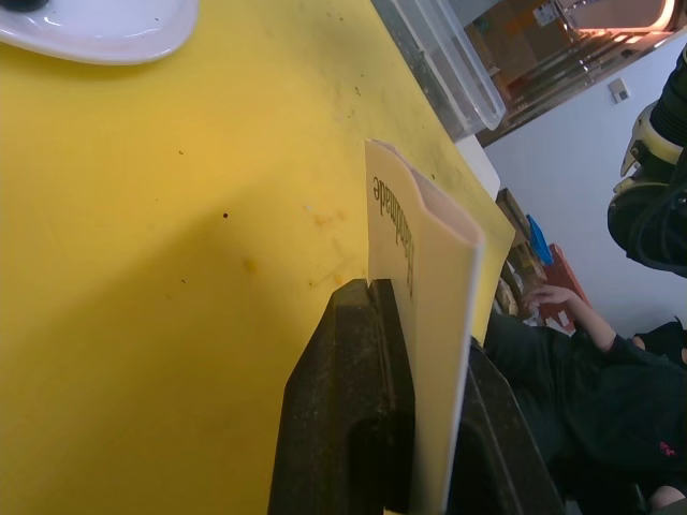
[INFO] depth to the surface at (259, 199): 14.3 cm
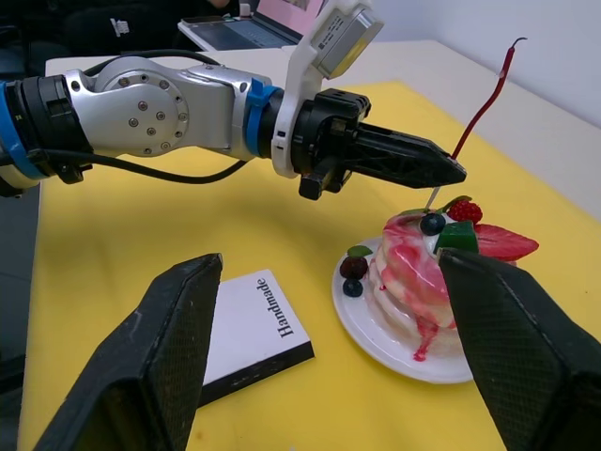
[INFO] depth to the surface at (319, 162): 23.8 cm
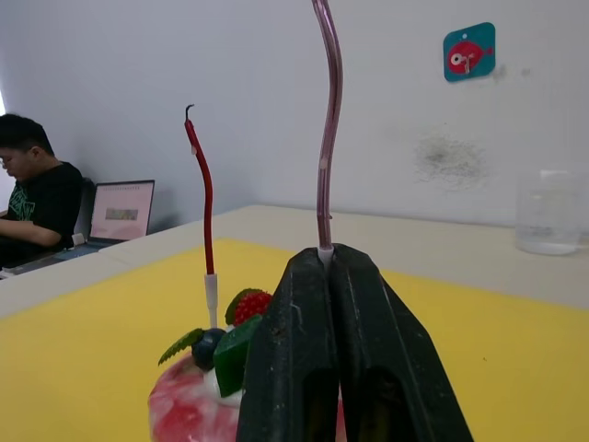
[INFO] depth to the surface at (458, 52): 54.4 cm
